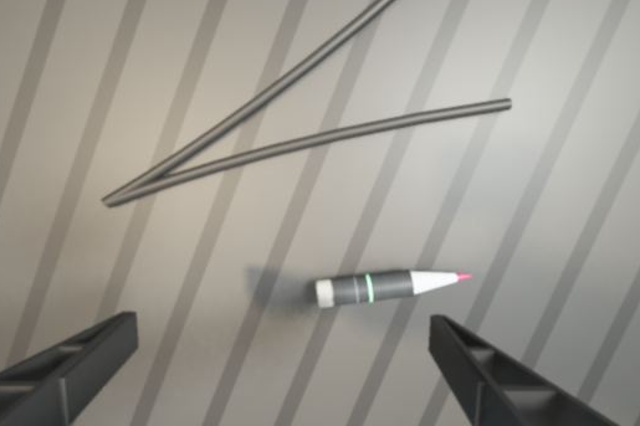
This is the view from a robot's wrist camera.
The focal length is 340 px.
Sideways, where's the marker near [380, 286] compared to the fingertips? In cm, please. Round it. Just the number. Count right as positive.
5
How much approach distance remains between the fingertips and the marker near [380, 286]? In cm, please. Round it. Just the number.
6
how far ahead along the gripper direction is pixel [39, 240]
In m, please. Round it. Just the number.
0.07
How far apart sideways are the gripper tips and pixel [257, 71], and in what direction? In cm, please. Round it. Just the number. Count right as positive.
-2
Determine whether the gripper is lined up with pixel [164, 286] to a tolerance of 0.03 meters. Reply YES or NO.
NO
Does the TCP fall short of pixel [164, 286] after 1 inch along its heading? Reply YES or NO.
YES
